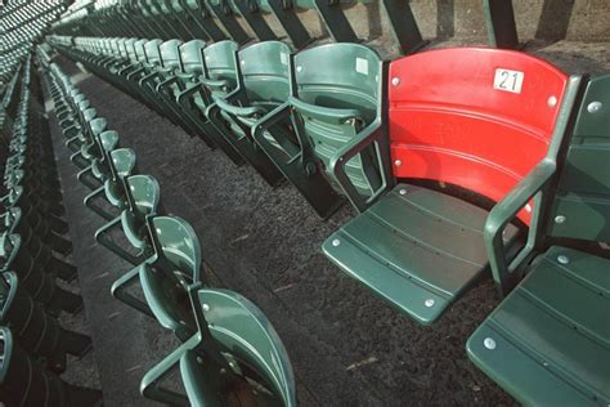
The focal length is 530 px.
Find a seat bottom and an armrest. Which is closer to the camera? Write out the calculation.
Seat bottom: at (416, 249), depth ≈ 132.1 cm
Armrest: at (508, 215), depth ≈ 103.2 cm
Compare the depths: 103.2 < 132.1
Closer: armrest
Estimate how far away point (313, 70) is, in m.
1.70
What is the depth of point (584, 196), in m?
1.11
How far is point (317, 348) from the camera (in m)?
1.58
